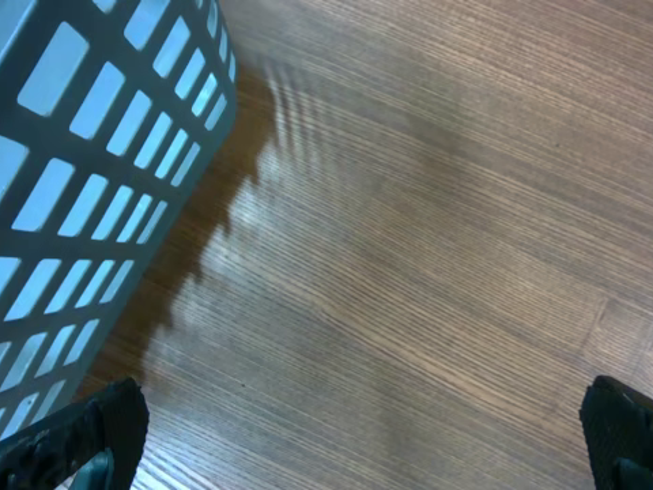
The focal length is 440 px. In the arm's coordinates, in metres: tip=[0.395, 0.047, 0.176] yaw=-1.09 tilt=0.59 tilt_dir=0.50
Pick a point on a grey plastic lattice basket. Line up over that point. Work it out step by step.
Grey plastic lattice basket: pixel (83, 93)
Spot straight below the gripper: (369, 337)
Error right in the picture ≈ -0.091 m
Error up in the picture ≈ 0.088 m
Picture right, in the arm's axes = (cos(yaw), sin(yaw)) = (cos(-1.09), sin(-1.09)) = (0.462, -0.887)
Picture up, in the arm's axes = (-sin(yaw), cos(yaw)) = (0.887, 0.462)
Move = error right · picture right + error up · picture up = -0.091 · (0.462, -0.887) + 0.088 · (0.887, 0.462) = (0.036, 0.121) m
Goal = tip + move = (0.395, 0.047) + (0.036, 0.121) = (0.431, 0.168) m
Distance to move = √(0.036² + 0.121²) = 0.126 m
Already lined up (within 0.02 m)? 0.126 ≥ 0.02, so no
